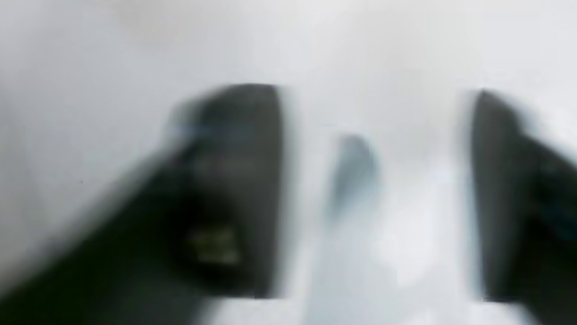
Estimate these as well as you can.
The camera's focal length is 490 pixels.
Prompt: the camera and the point at (373,249) more than 4in apart?
(A) Yes (B) No
Response: (A) Yes

Prompt: How long would a straight line from the point at (171,50) to the point at (470,306) be?
(A) 1.3in (B) 0.6in (C) 6.0in (D) 2.8in
Response: (C) 6.0in

Prompt: What depth would a depth sensor at the camera report for the point at (171,50)?
(A) 34.5in (B) 7.7in (C) 16.3in
Response: (B) 7.7in

Prompt: Estimate the distance that separates the point at (534,80) and the point at (53,78).
(A) 33.2in (B) 7.2in (C) 15.5in (D) 71.2in
Response: (B) 7.2in

Prompt: Looking at this photo, what's the depth of the point at (53,78)?
(A) 3.8in (B) 17.7in (C) 8.2in (D) 1.7in
Response: (C) 8.2in

